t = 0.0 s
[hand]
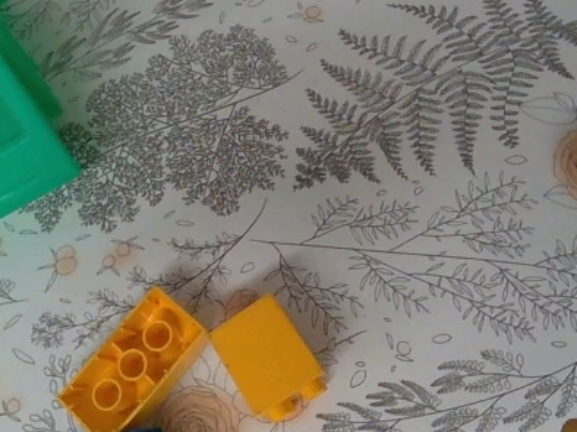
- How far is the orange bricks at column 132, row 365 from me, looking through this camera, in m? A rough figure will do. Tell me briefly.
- Close to 0.24 m.
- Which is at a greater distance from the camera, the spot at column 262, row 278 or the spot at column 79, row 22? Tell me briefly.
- The spot at column 79, row 22, I'd say.
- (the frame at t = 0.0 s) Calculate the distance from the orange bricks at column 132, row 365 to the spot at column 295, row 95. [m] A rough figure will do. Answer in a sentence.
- They're about 0.15 m apart.
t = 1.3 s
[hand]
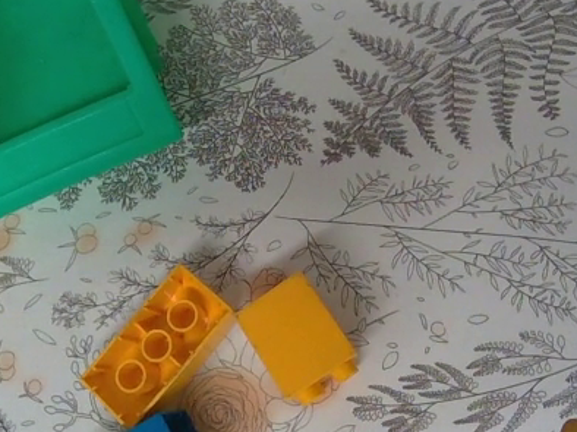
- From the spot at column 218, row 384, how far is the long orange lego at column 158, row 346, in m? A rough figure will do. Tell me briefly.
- About 0.03 m.
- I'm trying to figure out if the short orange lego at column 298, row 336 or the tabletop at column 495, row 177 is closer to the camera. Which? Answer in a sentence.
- It looks like the short orange lego is nearer.
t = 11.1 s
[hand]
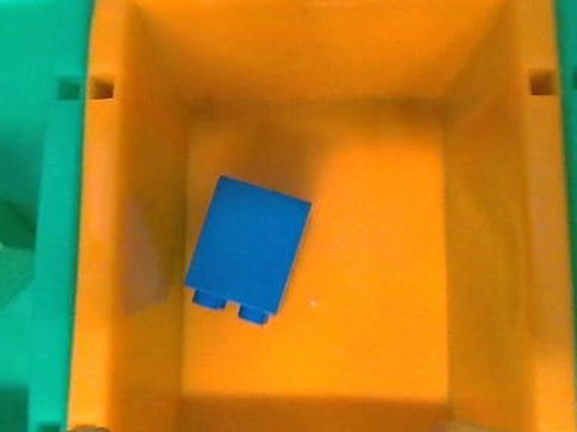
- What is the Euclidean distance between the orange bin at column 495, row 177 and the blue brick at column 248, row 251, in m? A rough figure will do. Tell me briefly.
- Close to 0.08 m.
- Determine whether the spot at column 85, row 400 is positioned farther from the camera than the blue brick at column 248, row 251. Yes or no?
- no
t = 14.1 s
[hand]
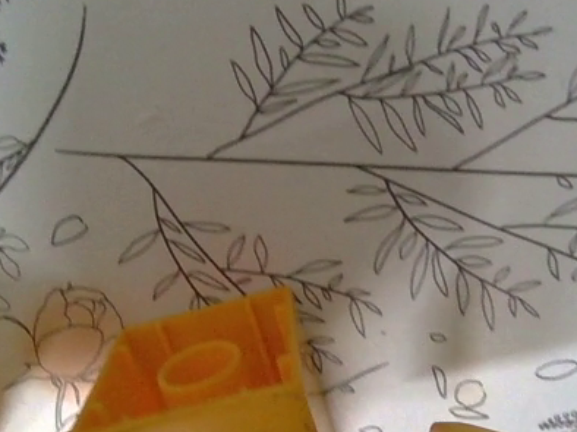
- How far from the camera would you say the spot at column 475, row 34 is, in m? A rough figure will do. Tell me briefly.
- Estimated at 0.09 m.
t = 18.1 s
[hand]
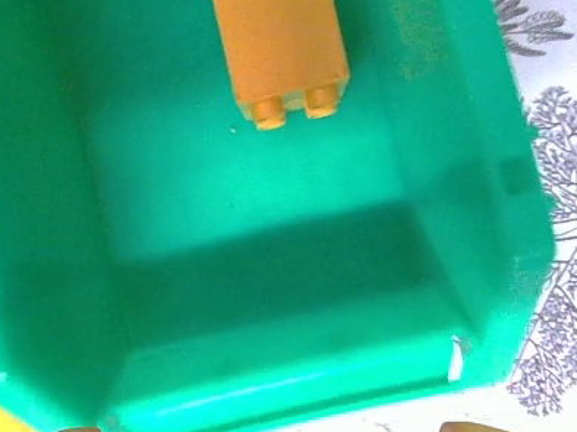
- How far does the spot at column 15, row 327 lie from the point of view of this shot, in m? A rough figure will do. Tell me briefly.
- 0.12 m.
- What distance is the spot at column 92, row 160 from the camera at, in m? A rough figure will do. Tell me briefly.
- Roughly 0.19 m from the viewpoint.
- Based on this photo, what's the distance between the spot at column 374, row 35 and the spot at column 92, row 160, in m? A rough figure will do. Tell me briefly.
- 0.10 m
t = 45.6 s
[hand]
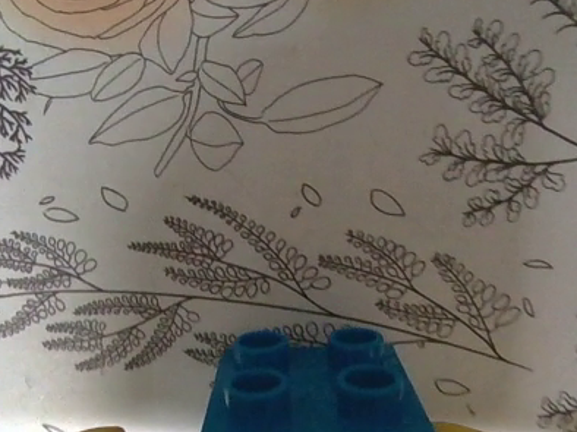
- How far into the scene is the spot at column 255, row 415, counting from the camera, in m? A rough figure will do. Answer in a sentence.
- That's 0.08 m.
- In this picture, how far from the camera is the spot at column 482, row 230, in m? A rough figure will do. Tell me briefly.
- 0.10 m from the camera.
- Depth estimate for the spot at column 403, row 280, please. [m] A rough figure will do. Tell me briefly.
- Somewhere near 0.10 m.
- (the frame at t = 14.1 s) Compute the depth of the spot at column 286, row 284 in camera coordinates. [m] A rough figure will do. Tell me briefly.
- Around 0.10 m.
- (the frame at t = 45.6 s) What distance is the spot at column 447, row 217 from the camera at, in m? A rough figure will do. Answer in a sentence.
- Its depth is about 0.10 m.
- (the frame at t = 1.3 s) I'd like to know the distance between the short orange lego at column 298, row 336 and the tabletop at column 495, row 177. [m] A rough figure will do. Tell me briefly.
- Estimated: 0.11 m.
